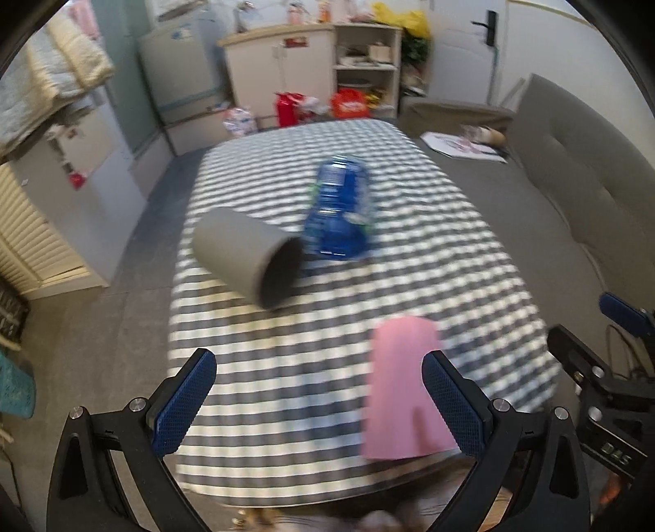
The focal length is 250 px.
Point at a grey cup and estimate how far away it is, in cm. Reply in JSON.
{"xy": [249, 262], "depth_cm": 18.5}
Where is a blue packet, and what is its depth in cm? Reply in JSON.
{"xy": [339, 213], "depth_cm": 20.8}
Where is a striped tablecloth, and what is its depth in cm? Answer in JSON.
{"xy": [286, 388], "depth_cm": 19.3}
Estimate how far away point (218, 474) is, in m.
0.15
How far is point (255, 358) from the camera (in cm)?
20.8
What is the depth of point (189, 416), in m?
0.08
